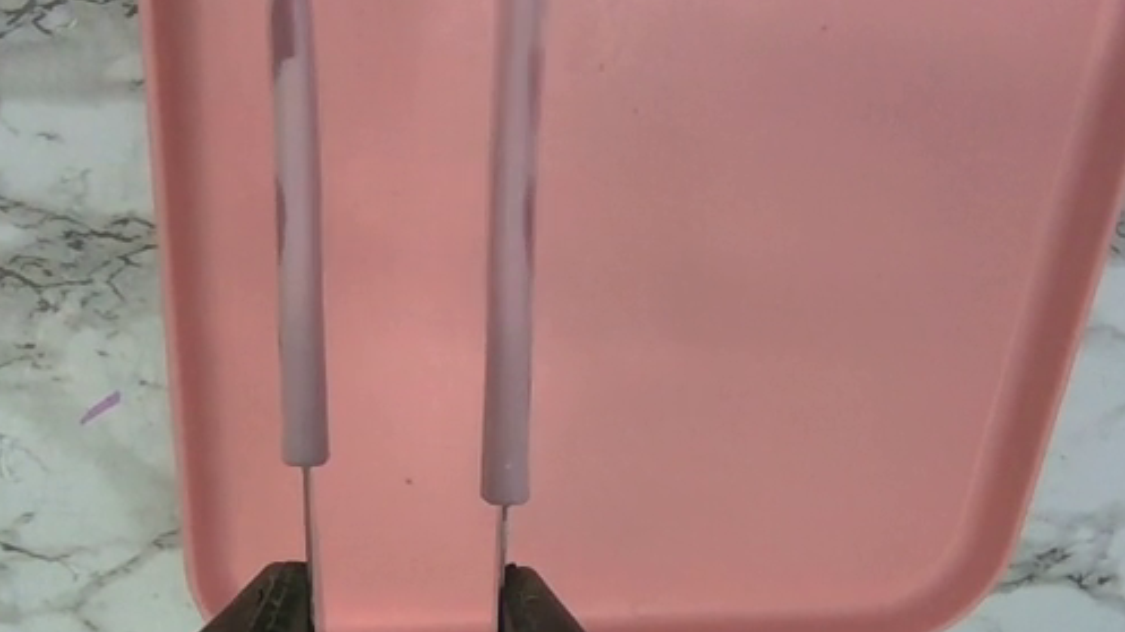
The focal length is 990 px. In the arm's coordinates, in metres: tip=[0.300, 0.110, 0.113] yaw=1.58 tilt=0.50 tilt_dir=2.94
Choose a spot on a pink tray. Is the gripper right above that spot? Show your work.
Pink tray: pixel (854, 80)
Spot straight below the gripper: (377, 387)
Error right in the image ≈ 0.110 m
Error up in the image ≈ 0.069 m
Image right, in the arm's axes = (cos(yaw), sin(yaw)) = (cos(1.58), sin(1.58)) = (-0.009, 1.000)
Image up, in the arm's axes = (-sin(yaw), cos(yaw)) = (-1.000, -0.009)
Move = error right * image right + error up * image up = 0.110 * (-0.009, 1.000) + 0.069 * (-1.000, -0.009) = (-0.070, 0.109) m
New position = tip + move = (0.300, 0.110) + (-0.070, 0.109) = (0.230, 0.219) m
Distance to move = sqrt((-0.070)^2 + 0.109^2) = 0.130 m
Lined up (within 0.02 m)? 0.130 >= 0.02, so no
